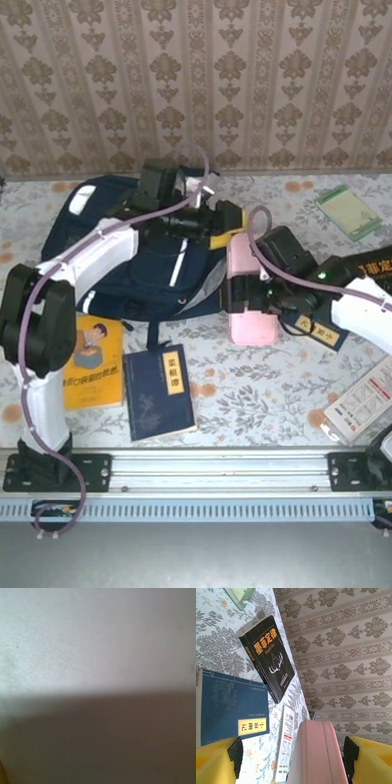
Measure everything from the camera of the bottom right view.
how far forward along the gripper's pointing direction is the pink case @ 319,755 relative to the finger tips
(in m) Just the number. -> 0.006
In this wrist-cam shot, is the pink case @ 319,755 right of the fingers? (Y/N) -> Y
